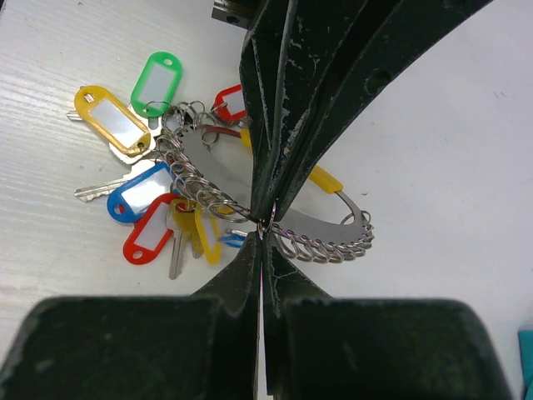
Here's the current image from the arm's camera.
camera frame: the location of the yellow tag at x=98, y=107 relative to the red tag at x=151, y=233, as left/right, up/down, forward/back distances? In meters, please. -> 0.031 m left, 0.075 m up, 0.003 m back
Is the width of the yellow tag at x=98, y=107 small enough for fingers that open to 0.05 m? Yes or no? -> yes
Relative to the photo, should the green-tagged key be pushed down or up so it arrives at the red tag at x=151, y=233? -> down
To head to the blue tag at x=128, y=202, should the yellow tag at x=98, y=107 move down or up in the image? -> down
